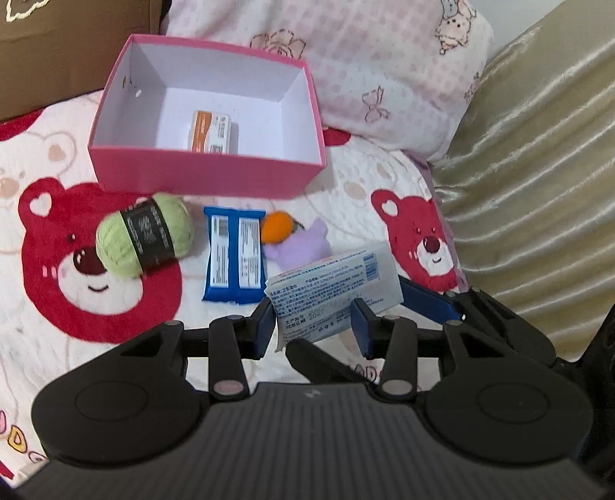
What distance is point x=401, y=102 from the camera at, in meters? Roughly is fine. 0.49 m or so.
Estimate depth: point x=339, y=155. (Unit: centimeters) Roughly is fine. The camera is 51 cm from point x=339, y=155.
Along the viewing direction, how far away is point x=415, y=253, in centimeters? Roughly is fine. I'd estimate 51 cm.
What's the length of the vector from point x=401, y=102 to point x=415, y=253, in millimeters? That's roughly 289 mm.
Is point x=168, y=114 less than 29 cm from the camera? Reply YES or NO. NO
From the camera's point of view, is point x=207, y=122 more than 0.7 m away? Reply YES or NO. NO
